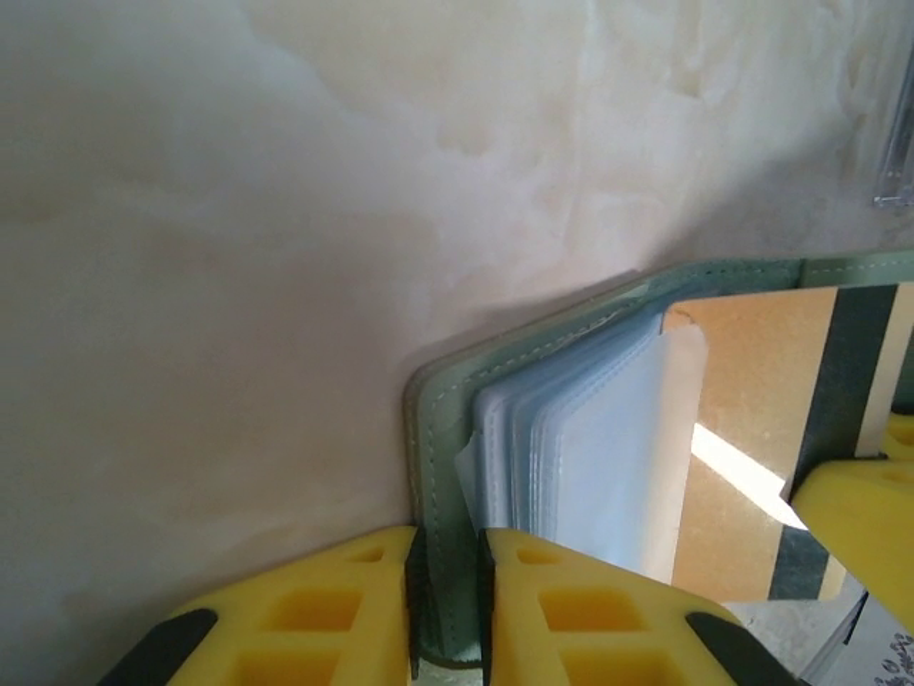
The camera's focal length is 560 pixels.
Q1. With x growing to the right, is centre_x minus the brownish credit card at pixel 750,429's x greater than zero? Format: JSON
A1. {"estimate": "no"}

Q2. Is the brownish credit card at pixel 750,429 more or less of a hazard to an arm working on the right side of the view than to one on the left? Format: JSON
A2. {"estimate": "more"}

